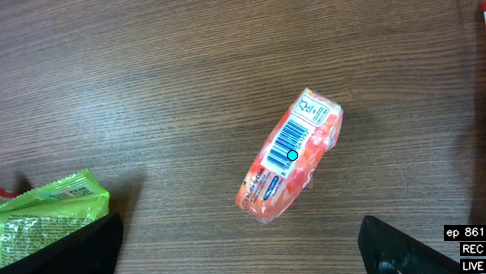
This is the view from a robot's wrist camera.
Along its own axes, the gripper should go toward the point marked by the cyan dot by 27 mm right and 9 mm up.
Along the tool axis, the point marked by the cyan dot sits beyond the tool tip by 40 mm.
